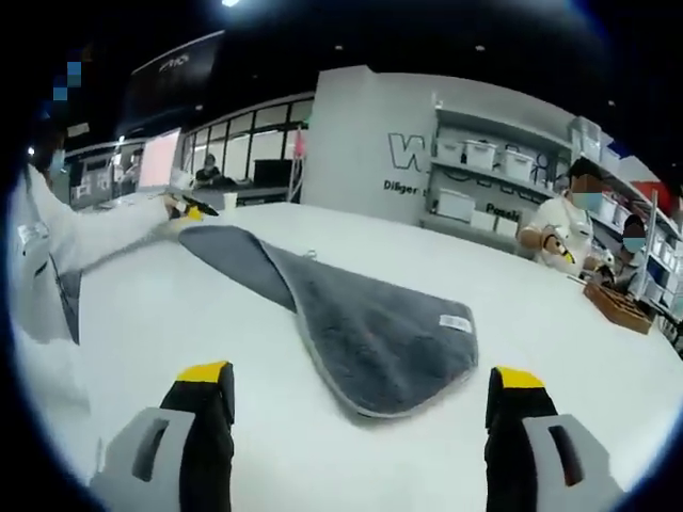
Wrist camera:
how far past the surface at (481, 255) is the surface at (259, 127), depth-wise
Roughly is fine. Answer in a sentence.
It's 118 inches farther away.
Could you estimate how far the surface at (448, 438) is from the camera? Roughly is fine. Answer in a sentence.
It's roughly 6 inches from the lens.
Guess how far the surface at (371, 198) is from the lens. Roughly is fine. Tell me briefly.
Somewhere near 111 inches.
I want to know how far the surface at (476, 326) is from the camera. Roughly is fine. Tell me briefly.
Approximately 13 inches.
Is it more than 40 inches from the camera to the surface at (291, 237)?
no
Find out if the surface at (533, 205) is farther than 50 inches from the camera
yes
